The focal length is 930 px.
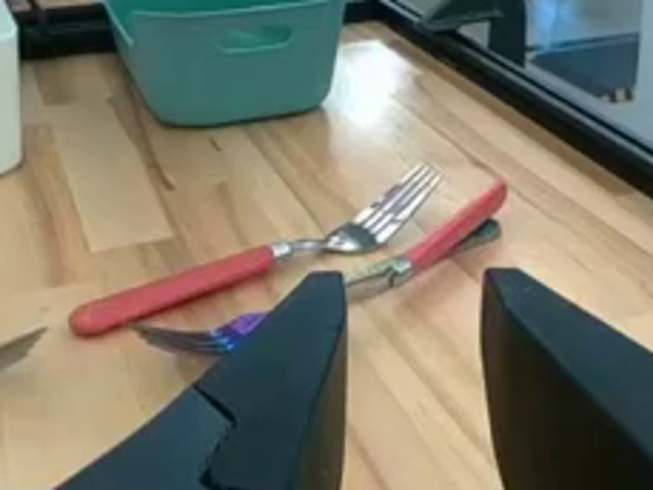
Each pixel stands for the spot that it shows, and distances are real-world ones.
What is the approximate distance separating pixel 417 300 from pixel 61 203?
0.207 meters

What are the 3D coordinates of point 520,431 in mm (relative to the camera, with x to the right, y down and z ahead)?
(18, 18, 90)

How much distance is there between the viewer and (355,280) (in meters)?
0.424

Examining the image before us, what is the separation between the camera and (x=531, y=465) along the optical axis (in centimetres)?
8.8

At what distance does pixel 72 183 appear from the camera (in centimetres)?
52.2

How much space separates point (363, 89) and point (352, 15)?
0.562ft

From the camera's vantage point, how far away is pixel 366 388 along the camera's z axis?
36.8 centimetres

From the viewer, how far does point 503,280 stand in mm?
102

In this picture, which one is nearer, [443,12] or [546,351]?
[546,351]

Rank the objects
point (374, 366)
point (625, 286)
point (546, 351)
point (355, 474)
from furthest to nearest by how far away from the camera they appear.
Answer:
point (625, 286), point (374, 366), point (355, 474), point (546, 351)

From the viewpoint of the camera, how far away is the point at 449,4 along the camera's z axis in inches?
27.82

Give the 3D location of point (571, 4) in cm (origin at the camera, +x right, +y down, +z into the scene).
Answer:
(102.9, -101.1, 377.5)

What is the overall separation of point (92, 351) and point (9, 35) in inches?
7.89

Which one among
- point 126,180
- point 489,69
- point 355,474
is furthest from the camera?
point 489,69

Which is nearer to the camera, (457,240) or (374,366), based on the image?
(374,366)

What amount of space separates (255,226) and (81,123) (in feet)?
0.596

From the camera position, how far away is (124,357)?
15.17 inches

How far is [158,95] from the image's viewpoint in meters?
0.575

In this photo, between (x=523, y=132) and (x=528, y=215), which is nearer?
(x=528, y=215)

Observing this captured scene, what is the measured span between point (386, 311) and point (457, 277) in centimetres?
4.4

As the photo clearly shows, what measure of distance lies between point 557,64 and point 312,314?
10.606ft

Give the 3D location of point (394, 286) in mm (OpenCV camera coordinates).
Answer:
(32, 18, 430)

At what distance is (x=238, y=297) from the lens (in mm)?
423
